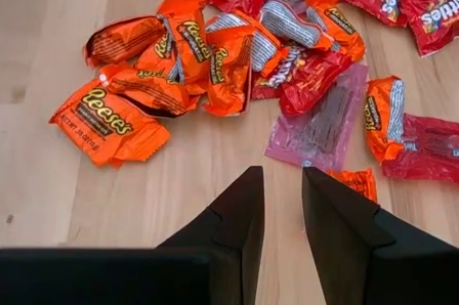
Q: Excluding the object nearer the left edge of the view, which one remains, the orange packet at column 117, row 135 or the pinkish-mauve wrapper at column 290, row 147?
a) the orange packet
b) the pinkish-mauve wrapper
A: b)
Q: Which of the two gets the smaller horizontal pixel coordinate, the pinkish-mauve wrapper or the red packet at column 441, row 16?
a) the red packet
b) the pinkish-mauve wrapper
A: b)
Q: If the orange packet at column 117, row 135 stays put and the red packet at column 441, row 16 is nudged so they separate, which way is the red packet at column 441, row 16 nudged, left or right, as the camera sees it?
a) left
b) right
A: b)
Q: Which is safer from a crop that removes the top part of the photo, the red packet at column 441, row 16 or the orange packet at column 117, row 135?
a) the orange packet
b) the red packet
A: a)
Q: Which has less clearance from the photo's bottom edge, the red packet at column 441, row 16 or the orange packet at column 117, row 135?
a) the red packet
b) the orange packet
A: b)
